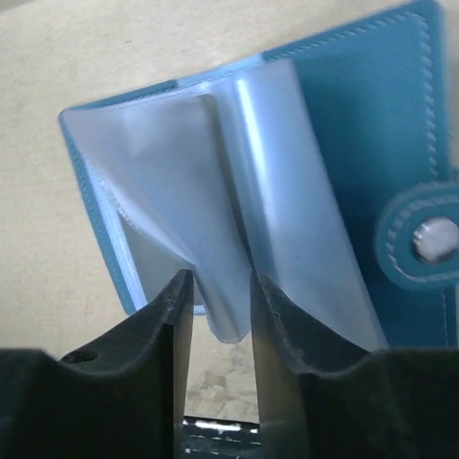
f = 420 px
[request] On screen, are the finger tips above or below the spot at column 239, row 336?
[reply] above
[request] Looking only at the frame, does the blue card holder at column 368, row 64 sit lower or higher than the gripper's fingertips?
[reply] higher
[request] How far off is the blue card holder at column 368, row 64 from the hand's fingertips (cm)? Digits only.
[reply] 8.6
